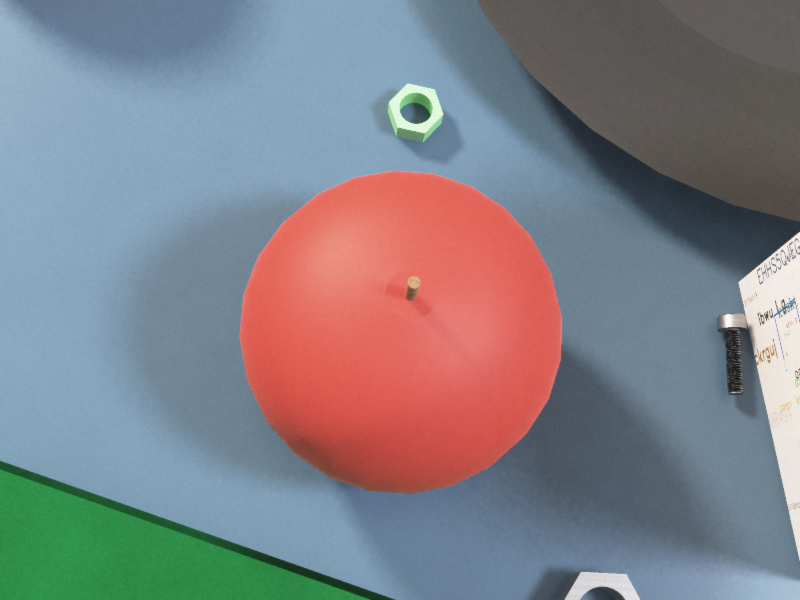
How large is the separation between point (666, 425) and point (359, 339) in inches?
4.13

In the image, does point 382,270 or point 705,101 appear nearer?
point 382,270

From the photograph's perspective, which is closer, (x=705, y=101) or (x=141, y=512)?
(x=141, y=512)

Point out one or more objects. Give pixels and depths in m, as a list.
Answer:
- bolt (733, 348): 0.328 m

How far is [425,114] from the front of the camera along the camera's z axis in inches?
13.56

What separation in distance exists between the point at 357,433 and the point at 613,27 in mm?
144

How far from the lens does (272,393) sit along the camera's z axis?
10.76 inches

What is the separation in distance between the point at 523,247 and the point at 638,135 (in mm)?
66

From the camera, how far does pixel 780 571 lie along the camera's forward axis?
31.9cm

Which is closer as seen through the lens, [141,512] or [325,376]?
[325,376]

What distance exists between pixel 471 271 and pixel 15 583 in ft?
0.430

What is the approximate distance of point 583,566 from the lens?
317 mm

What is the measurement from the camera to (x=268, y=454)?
12.57 inches

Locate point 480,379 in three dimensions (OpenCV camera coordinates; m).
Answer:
(0.017, 0.017, 0.263)

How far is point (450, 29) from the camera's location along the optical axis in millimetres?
351

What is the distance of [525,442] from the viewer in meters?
0.324

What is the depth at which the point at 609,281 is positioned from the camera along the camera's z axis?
33.6 centimetres

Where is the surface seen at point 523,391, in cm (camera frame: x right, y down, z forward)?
(2.6, 2.0, 27.1)
